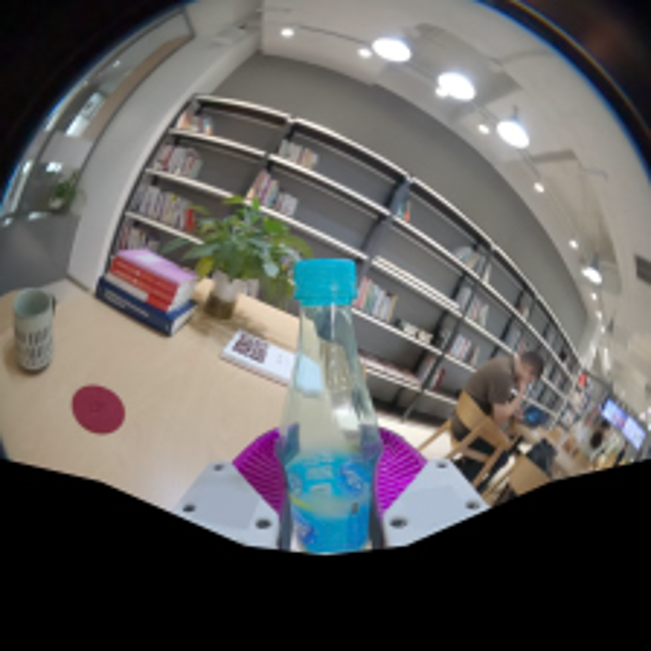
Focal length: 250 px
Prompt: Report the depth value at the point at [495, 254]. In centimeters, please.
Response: 218.6 centimeters

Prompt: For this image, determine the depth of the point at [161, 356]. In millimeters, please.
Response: 404 millimeters

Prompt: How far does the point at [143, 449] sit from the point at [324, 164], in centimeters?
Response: 231.1 centimeters

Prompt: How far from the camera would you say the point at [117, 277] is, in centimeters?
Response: 42.5 centimeters

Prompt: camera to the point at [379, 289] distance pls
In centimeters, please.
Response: 210.0 centimeters

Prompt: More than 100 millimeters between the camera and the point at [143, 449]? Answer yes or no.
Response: Yes

